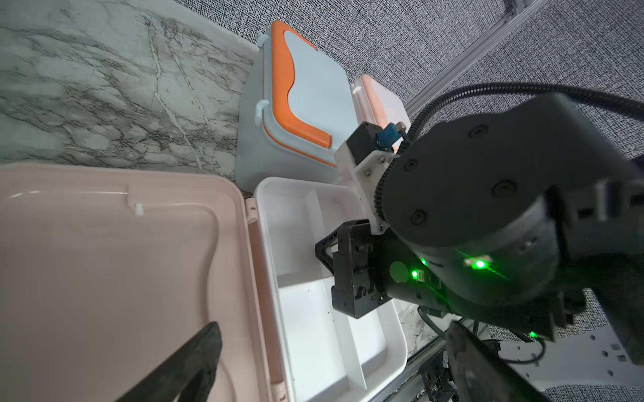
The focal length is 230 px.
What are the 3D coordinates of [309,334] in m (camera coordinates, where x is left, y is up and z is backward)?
(0.019, -0.116, -0.215)

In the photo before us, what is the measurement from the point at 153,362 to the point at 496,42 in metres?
1.06

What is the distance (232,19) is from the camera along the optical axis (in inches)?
20.25

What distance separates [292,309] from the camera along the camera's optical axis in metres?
0.21

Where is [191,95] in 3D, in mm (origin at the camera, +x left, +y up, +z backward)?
(223, 167, -366)

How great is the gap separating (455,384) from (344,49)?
0.75 m

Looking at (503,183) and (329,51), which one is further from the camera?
(329,51)

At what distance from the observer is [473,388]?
3.07 inches

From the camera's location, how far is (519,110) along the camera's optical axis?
0.07m

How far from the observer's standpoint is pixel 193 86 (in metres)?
0.37

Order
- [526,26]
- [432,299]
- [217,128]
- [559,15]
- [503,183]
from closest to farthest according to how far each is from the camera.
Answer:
[503,183] < [432,299] < [217,128] < [559,15] < [526,26]

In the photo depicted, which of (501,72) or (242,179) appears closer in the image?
(242,179)

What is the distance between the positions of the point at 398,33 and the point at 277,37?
50.1 centimetres

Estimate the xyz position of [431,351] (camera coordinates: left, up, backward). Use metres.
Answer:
(-0.215, -0.287, -0.469)

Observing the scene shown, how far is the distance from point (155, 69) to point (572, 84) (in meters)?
0.94

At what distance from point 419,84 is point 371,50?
0.898 ft

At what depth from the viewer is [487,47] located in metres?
0.73

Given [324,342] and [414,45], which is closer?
[324,342]

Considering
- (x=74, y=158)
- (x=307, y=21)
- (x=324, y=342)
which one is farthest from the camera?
(x=307, y=21)

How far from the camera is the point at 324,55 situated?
380mm

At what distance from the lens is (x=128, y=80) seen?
311 millimetres

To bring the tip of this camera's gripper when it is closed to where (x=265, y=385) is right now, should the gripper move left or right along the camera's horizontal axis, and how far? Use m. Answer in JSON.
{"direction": "left", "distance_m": 0.049}

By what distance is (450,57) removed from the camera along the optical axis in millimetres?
773

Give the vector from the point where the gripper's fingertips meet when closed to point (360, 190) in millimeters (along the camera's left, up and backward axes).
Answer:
(-25, 61, -84)

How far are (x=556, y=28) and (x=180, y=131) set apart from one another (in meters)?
0.95

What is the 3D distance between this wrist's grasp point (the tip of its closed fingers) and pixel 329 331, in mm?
152

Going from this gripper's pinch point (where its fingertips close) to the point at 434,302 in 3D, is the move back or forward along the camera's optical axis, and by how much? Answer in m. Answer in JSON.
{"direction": "forward", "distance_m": 0.046}
